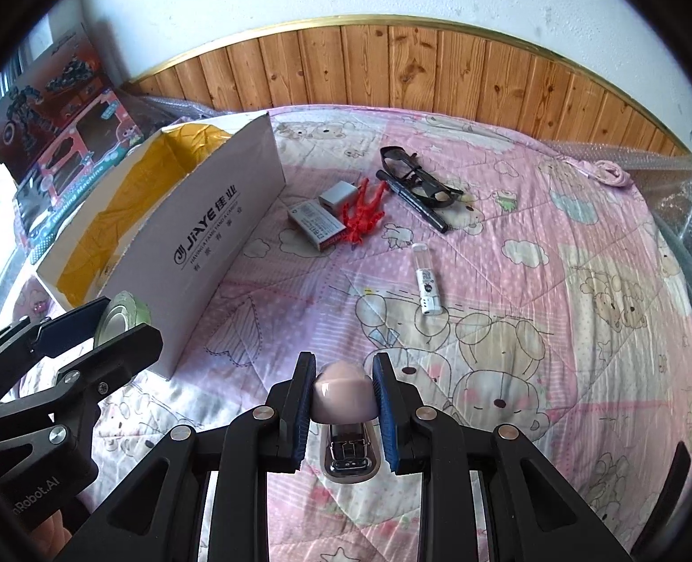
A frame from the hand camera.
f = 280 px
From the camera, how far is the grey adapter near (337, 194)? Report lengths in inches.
The grey adapter near (337, 194) sits about 13.1 inches away.
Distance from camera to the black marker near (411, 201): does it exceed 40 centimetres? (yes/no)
No.
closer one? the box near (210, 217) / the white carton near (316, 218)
It's the box.
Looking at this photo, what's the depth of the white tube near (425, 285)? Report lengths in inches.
10.2 inches or so.
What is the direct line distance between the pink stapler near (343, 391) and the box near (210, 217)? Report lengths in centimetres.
approx 23.2 centimetres
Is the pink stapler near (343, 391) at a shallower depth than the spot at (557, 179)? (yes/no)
Yes.
